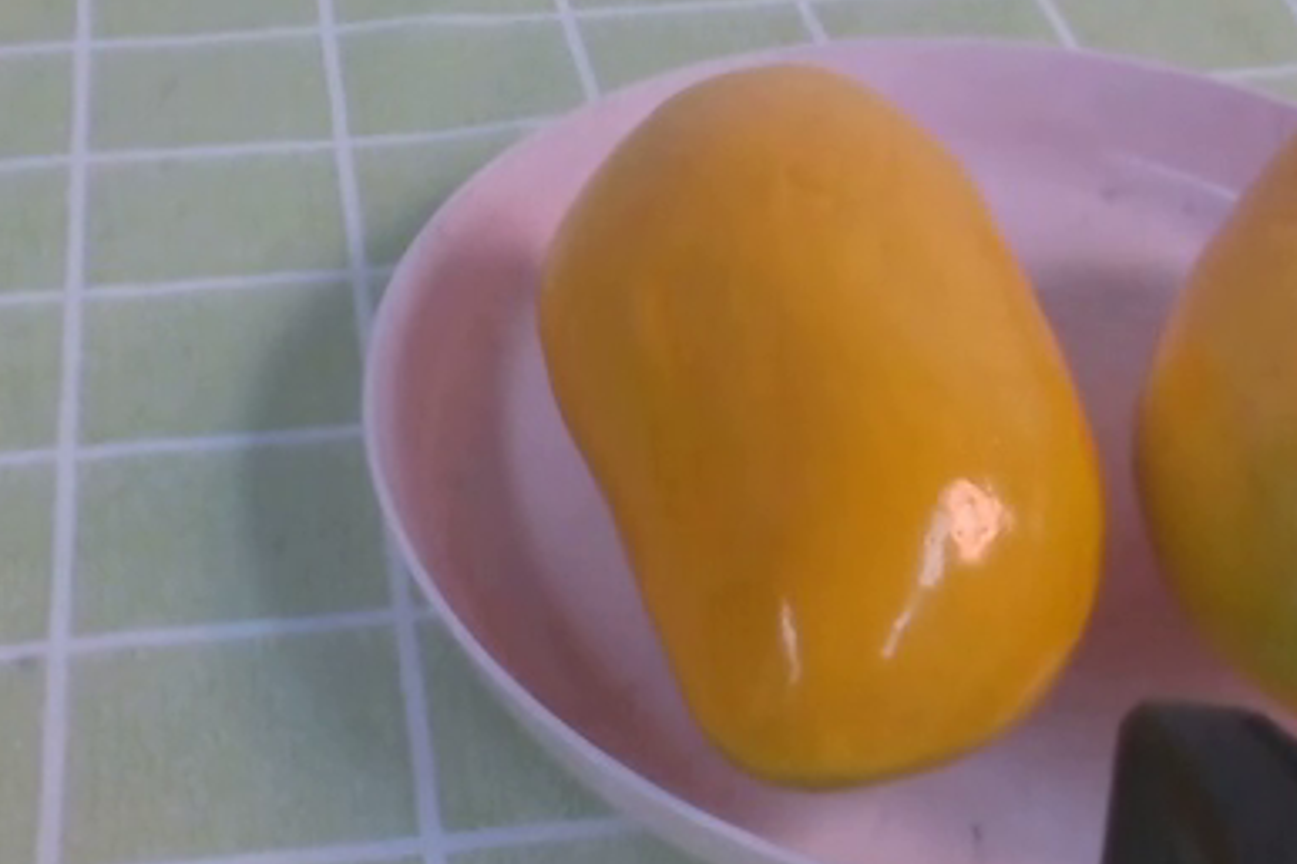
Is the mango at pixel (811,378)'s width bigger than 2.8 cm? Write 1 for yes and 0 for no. 1
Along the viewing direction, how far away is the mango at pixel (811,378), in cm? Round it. 24
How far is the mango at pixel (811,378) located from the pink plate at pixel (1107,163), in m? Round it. 0.14
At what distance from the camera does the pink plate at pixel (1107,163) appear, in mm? 357
